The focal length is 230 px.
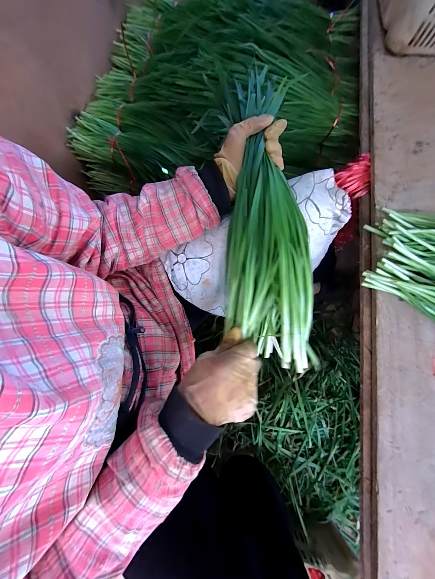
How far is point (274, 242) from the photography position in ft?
0.908

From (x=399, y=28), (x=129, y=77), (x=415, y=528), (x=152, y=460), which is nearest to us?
(x=152, y=460)

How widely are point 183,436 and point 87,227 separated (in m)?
0.254

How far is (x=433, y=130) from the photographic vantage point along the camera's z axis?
433mm

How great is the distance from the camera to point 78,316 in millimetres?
217

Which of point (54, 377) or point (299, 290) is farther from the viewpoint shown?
point (299, 290)

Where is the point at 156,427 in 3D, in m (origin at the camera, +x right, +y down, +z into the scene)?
(-0.061, 0.137, 0.227)

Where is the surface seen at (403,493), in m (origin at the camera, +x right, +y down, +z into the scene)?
(0.234, 0.257, 0.287)

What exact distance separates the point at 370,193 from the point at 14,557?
1.993 ft

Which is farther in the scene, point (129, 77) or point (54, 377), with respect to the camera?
point (129, 77)

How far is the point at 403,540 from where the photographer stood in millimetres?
275

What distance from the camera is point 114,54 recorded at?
0.659 meters

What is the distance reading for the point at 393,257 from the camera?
0.336 metres

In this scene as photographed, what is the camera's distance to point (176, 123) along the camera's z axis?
557 mm

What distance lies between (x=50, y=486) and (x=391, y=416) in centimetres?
39.3

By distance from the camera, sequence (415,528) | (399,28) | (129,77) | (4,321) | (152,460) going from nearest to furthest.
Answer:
(4,321)
(152,460)
(415,528)
(399,28)
(129,77)

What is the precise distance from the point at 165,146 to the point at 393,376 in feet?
2.104

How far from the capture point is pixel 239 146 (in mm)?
312

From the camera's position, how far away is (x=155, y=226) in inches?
12.14

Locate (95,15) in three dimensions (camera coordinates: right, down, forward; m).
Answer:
(-0.321, -0.721, 0.599)

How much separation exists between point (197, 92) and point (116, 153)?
234 mm

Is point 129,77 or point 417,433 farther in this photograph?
point 129,77

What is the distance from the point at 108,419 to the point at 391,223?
0.465m
